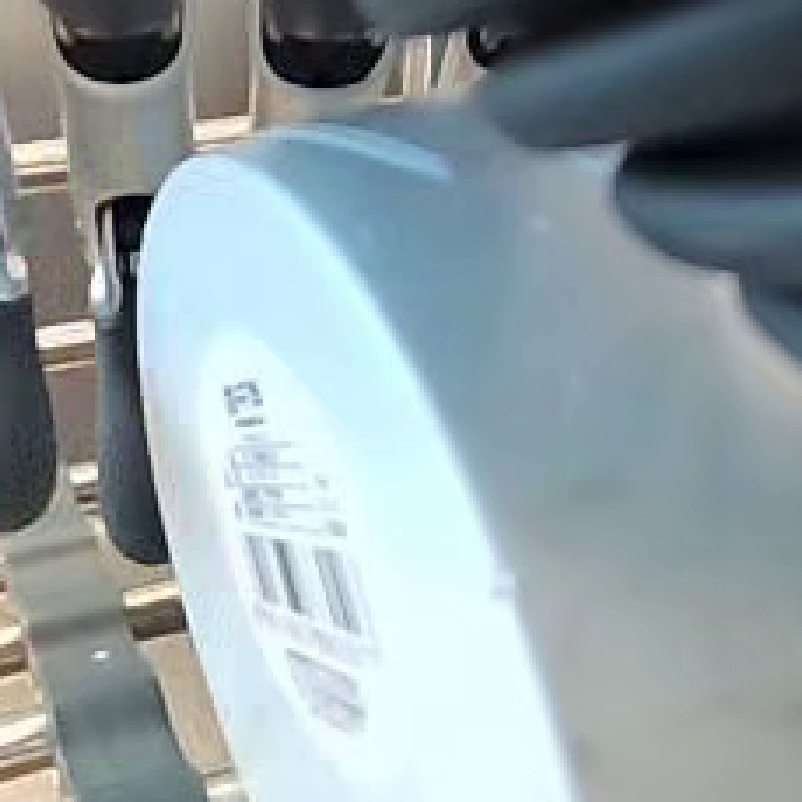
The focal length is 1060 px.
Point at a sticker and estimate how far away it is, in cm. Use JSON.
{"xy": [285, 492], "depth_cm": 7.9}
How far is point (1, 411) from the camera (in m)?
0.133
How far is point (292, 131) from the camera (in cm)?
7.7
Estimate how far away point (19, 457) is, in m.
0.133
